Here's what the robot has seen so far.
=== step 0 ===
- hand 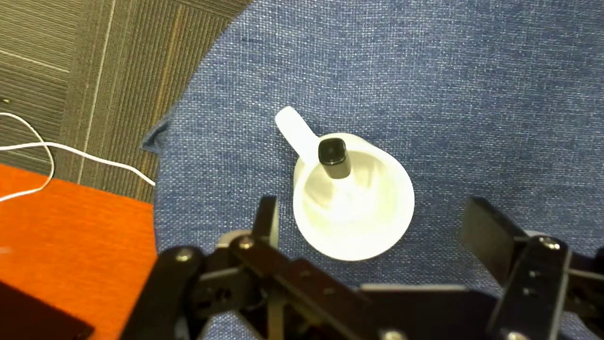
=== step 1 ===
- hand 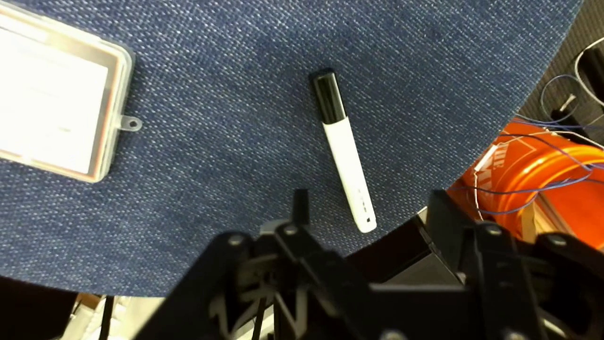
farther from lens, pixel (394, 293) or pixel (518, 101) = pixel (518, 101)
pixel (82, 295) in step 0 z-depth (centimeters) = 112.7
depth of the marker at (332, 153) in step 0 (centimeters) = 21.3
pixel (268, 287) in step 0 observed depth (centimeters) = 9.5
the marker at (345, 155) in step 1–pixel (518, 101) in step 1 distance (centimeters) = 14.3
